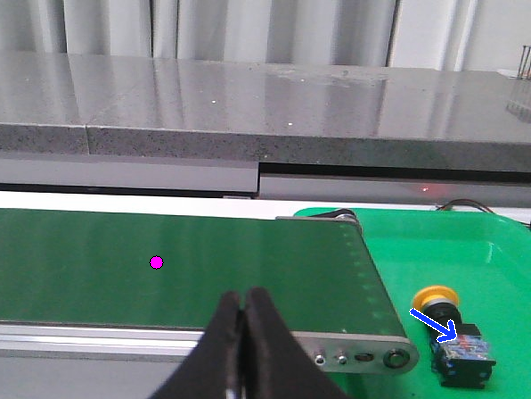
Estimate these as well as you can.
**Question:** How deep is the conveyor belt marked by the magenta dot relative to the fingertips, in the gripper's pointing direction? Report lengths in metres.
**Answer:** ~0.200 metres

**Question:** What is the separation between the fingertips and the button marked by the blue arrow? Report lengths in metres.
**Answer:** ~0.270 metres

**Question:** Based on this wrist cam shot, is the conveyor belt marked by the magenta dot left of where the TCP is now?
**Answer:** yes

